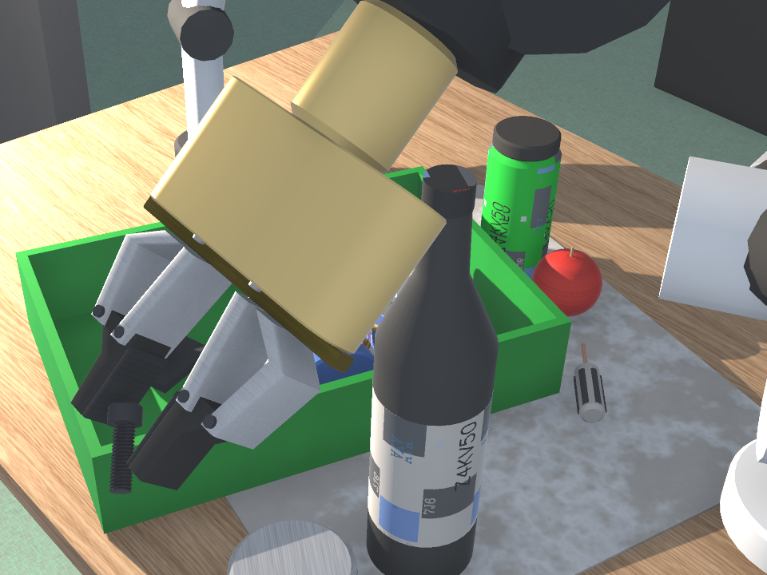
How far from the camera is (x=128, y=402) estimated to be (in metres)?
0.403

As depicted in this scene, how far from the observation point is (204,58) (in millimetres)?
1108

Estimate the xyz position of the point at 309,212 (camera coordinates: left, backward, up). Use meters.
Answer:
(0.024, -0.375, 0.025)

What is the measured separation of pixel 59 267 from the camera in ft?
3.148

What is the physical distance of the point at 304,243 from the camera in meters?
0.372

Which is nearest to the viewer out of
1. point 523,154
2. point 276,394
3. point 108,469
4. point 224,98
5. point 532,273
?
point 276,394

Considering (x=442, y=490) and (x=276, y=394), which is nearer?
(x=276, y=394)

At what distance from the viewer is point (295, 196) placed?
0.380 meters

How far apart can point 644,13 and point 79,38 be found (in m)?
1.852

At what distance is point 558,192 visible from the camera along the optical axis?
3.940 ft

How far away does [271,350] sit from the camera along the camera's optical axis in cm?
36.8

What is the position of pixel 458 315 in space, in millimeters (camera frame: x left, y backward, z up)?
(-43, -657, -16)

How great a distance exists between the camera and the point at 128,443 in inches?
15.79

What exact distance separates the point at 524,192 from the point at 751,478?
0.311 metres

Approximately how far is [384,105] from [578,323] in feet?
2.194

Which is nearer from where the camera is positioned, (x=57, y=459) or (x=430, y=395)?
(x=430, y=395)

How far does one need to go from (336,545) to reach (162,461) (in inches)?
15.45
